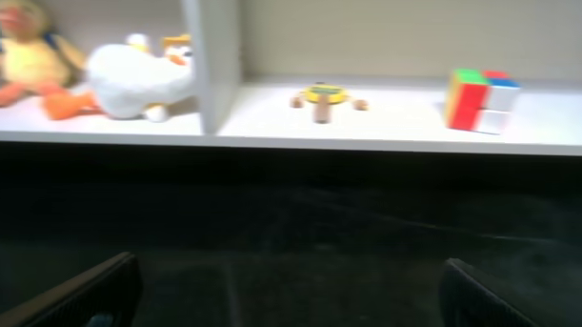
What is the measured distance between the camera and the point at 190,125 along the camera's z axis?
1.052 feet

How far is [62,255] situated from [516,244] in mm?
444

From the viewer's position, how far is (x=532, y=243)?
309mm

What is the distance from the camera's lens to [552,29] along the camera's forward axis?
412 millimetres

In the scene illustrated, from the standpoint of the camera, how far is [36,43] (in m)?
0.38

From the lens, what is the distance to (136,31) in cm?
41.1

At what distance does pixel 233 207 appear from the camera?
35.3 cm

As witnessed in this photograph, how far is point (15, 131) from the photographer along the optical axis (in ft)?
1.03

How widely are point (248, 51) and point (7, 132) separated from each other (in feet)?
0.95

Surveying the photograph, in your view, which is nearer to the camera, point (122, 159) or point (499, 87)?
point (499, 87)

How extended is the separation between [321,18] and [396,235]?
290 millimetres

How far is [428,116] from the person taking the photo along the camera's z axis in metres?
0.35

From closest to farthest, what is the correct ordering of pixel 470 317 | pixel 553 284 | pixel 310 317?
pixel 470 317 < pixel 310 317 < pixel 553 284

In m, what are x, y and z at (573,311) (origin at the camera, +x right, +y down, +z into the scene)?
(0.227, 0.118, 0.249)

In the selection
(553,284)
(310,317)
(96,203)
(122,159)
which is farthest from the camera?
(122,159)

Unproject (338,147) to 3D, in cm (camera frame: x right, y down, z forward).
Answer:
(4.6, -1.6, 30.4)

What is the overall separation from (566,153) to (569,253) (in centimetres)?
9.7

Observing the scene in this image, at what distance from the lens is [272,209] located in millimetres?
350

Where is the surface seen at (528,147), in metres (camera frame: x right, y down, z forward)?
(0.227, -0.015, 0.297)

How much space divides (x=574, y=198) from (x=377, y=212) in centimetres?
24.2

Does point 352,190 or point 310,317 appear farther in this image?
point 352,190

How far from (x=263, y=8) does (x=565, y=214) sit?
43.3 cm

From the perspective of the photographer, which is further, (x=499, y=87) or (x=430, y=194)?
(x=430, y=194)
